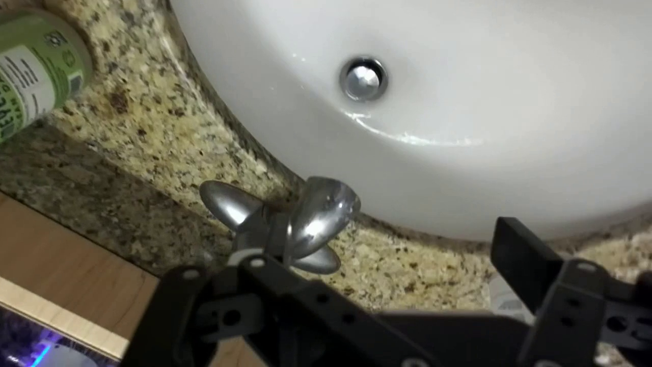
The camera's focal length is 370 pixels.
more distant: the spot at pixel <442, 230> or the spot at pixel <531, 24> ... the spot at pixel <442, 230>
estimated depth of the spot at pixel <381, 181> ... 33.6cm
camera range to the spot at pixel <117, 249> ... 32.1cm
